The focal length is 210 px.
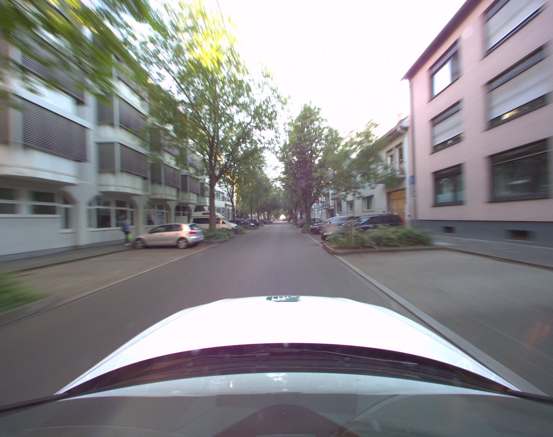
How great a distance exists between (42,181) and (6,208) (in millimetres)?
1971

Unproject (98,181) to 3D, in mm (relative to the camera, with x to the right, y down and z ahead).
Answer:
(-11029, -2154, 12534)

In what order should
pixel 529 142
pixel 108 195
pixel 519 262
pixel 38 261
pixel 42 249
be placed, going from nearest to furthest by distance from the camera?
pixel 519 262 → pixel 529 142 → pixel 38 261 → pixel 42 249 → pixel 108 195

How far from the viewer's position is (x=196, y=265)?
7.26 meters

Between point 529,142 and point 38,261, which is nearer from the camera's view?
point 529,142

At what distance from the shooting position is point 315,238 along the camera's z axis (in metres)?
15.1

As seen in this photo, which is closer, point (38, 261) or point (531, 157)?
point (531, 157)

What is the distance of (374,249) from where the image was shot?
26.9 feet

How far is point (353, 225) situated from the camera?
9620 mm

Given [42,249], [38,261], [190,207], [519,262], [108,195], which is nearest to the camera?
[519,262]

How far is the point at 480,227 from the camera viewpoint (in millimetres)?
9139

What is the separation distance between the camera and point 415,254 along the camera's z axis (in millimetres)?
7491

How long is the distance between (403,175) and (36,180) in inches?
790

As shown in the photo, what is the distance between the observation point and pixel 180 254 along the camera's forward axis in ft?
32.6

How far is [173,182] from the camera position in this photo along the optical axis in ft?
62.6

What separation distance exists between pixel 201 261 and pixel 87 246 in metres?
8.72

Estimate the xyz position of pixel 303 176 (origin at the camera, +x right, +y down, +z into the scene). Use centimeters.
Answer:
(221, -383, 1953)

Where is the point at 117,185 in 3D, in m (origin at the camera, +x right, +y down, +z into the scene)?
(-9.84, -1.92, 12.50)

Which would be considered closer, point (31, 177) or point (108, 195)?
point (31, 177)

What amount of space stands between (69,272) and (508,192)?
1627cm

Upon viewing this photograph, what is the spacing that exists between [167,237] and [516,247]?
50.2ft

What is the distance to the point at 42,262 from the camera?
8004 mm

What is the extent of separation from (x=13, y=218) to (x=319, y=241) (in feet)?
47.5
